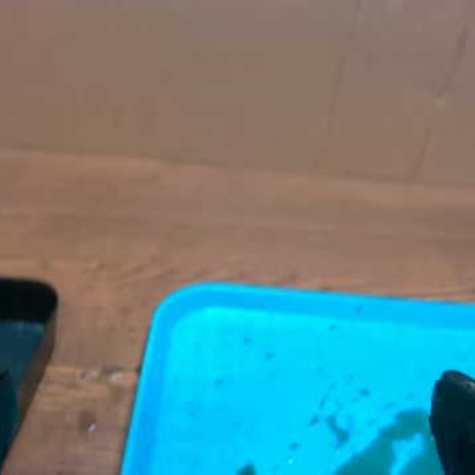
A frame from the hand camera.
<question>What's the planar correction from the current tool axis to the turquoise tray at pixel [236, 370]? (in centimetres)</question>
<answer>Right 0.9 centimetres and down 14.0 centimetres.</answer>
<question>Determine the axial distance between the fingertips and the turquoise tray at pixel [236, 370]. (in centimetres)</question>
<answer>15.6 centimetres.</answer>
